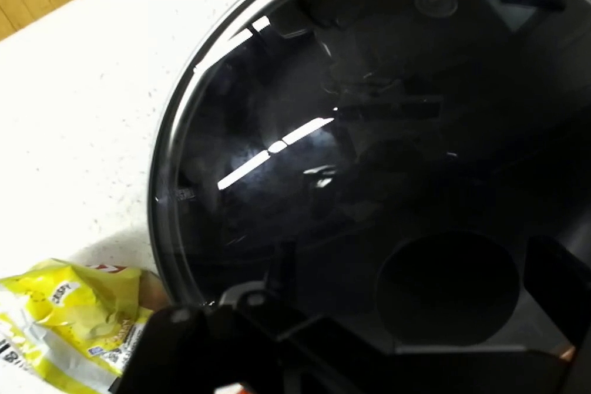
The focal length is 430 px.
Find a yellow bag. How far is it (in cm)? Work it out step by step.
Location: (56, 320)
Endpoints: (28, 371), (78, 265)
Span in pixels = sqrt((78 - 28)^2 + (371 - 265)^2) = 117 px
Real span: about 6.4 cm
Depth = focal length * real span / span in pixels = 430 * 6.4 / 117 = 23.5 cm
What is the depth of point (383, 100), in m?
0.24
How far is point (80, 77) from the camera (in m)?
0.26
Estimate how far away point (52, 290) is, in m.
0.24
